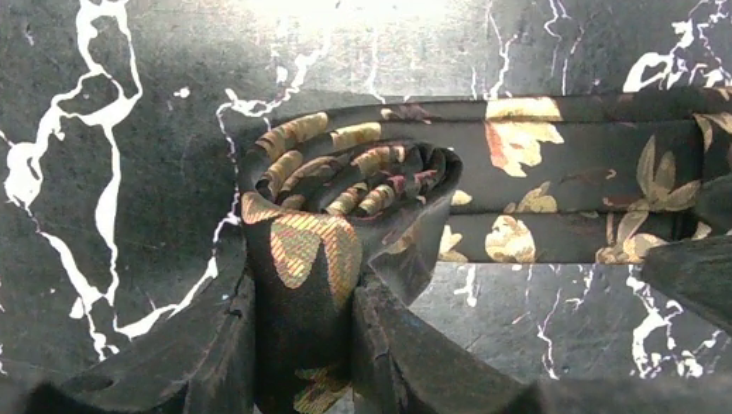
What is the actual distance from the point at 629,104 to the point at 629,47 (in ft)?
0.07

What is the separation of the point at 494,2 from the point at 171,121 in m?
0.11

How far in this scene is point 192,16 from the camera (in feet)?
0.61

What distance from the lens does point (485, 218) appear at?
0.22 m

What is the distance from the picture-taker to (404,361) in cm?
8.5

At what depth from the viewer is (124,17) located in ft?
0.59

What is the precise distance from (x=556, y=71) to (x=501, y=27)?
0.085 feet

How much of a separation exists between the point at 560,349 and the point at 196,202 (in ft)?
0.51

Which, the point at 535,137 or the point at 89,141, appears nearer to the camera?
the point at 89,141

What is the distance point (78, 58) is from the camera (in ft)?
0.59

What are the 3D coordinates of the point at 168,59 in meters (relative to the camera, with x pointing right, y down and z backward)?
(-0.062, -0.047, -0.187)

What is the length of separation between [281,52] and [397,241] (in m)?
0.08

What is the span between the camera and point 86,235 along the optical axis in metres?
0.20

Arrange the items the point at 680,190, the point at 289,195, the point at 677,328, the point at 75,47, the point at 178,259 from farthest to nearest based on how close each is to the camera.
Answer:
the point at 677,328, the point at 680,190, the point at 178,259, the point at 75,47, the point at 289,195

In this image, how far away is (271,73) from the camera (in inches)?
7.71

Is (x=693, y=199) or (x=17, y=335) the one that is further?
(x=693, y=199)

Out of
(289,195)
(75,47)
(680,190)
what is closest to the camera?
(289,195)

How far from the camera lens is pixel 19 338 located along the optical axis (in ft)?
0.65

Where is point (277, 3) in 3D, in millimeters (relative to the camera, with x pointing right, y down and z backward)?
(-28, -65, -190)

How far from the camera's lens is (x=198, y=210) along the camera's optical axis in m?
0.20

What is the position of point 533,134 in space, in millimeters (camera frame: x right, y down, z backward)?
(56, -25, -212)

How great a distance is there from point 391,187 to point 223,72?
0.07 m

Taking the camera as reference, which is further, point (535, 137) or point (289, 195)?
point (535, 137)
